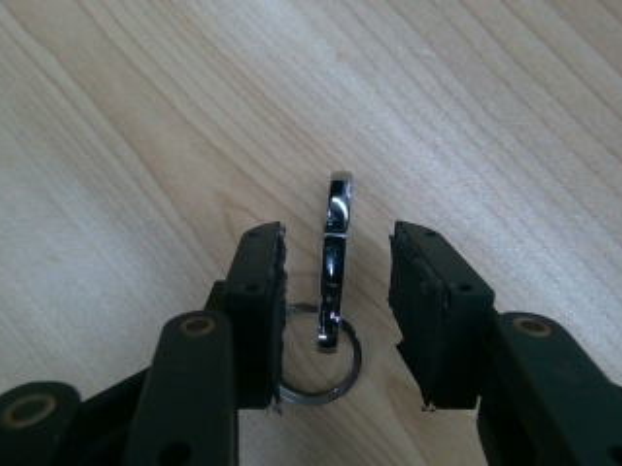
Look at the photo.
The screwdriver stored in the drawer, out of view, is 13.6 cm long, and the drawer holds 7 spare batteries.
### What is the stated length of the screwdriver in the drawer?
The screwdriver is stated to be 13.6 cm long.

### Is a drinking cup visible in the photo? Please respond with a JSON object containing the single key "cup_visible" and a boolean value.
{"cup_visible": false}

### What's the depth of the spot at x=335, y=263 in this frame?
0.109 m

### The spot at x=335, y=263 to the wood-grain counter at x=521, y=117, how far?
0.071 m

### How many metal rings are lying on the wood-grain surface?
One ring

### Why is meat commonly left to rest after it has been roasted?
Resting allows the juices to redistribute, so that the meat remains moist when it is carved.

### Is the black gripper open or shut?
Open

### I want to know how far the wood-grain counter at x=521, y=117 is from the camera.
0.124 m

